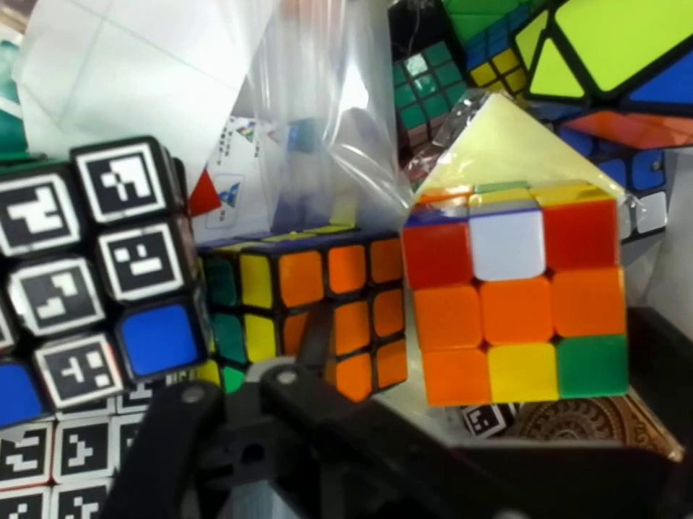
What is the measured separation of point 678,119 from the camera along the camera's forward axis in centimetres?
14.6

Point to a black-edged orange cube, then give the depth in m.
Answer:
[349, 269], 0.159 m

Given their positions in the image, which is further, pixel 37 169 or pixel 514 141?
pixel 514 141

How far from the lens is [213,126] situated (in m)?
0.17

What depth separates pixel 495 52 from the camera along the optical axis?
0.21 m

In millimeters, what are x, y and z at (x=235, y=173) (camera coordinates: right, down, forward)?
(-37, -29, 183)

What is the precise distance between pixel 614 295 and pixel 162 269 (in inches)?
4.44

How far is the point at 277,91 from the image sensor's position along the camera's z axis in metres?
0.18

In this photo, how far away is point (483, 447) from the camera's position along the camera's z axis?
94mm

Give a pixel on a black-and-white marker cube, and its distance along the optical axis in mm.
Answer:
(58, 281), 115 mm

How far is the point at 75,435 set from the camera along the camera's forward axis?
0.17 meters

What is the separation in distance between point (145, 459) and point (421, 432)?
4.7cm

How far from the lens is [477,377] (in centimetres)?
15.1

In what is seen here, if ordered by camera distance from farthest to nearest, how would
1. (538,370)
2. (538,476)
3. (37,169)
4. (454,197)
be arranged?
(454,197) > (538,370) > (37,169) > (538,476)

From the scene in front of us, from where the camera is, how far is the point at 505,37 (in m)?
0.21

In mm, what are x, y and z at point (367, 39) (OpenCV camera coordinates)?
(7, -75, 181)

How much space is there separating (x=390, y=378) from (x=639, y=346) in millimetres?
76

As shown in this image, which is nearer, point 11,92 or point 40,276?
point 40,276

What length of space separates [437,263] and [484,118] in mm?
70
